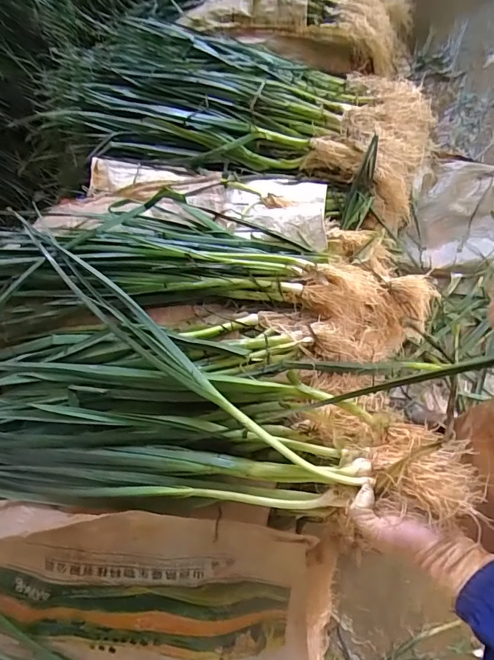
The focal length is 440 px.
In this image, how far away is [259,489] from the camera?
545 millimetres

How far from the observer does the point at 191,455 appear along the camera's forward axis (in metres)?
0.567

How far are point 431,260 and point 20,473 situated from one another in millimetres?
1198

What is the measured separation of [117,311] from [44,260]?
155 millimetres

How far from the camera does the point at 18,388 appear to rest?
670mm

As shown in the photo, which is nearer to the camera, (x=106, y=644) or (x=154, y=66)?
(x=106, y=644)

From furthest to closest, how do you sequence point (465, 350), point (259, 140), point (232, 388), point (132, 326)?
point (465, 350), point (259, 140), point (132, 326), point (232, 388)

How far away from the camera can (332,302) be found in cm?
62.7

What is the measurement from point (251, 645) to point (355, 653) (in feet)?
2.244

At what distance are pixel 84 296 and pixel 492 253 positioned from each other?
3.936 feet

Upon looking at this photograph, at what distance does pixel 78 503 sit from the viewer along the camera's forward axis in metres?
0.609

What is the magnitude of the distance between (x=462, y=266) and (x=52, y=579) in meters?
1.275

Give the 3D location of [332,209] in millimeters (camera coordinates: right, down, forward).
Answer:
(173, -244, 901)

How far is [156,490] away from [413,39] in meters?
1.503

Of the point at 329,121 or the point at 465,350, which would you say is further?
the point at 465,350

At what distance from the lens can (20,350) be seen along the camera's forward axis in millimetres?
702

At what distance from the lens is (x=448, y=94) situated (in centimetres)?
145.8

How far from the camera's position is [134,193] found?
846 millimetres

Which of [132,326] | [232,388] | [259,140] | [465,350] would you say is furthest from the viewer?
[465,350]

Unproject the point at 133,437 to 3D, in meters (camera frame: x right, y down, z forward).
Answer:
(-0.159, 0.150, 0.620)

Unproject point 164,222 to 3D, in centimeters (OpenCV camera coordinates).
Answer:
(-14.2, -18.6, 76.5)

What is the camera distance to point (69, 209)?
2.822ft

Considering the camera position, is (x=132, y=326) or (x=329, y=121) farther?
(x=329, y=121)
